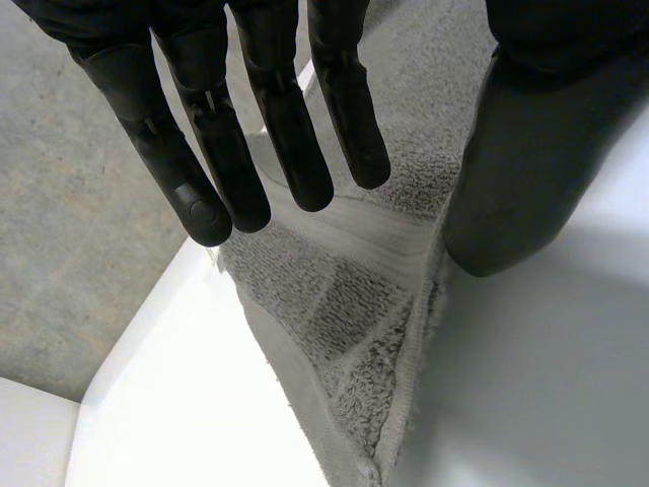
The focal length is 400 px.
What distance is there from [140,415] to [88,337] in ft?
1.046

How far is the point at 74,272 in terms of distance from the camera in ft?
1.884

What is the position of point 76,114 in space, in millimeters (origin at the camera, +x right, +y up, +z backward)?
(-342, 183, -542)

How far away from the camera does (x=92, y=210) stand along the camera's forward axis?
1.874 ft

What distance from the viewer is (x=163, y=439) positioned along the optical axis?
0.938 ft

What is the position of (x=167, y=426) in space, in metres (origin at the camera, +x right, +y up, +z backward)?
(-0.116, -0.133, -0.291)

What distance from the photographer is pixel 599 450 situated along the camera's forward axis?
0.112 meters

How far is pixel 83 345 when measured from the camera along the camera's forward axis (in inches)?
23.44

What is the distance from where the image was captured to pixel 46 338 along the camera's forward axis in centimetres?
57.2

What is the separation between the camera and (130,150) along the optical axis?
0.579m

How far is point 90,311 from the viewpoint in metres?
0.593

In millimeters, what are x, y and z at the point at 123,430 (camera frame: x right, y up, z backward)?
(-185, -168, -361)

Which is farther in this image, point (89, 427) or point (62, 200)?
point (62, 200)

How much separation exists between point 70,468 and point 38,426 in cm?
9.6

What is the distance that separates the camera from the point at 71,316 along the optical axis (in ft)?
1.910

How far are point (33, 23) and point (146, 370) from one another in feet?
1.531

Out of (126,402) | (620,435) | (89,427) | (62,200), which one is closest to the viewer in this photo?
(620,435)

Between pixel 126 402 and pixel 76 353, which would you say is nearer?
pixel 126 402

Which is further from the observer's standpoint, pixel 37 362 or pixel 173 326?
pixel 37 362

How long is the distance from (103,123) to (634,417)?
2.102 ft

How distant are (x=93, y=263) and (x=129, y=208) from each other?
0.313 feet

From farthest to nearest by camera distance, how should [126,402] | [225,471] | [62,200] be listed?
[62,200]
[126,402]
[225,471]

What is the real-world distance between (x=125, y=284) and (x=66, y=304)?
82mm
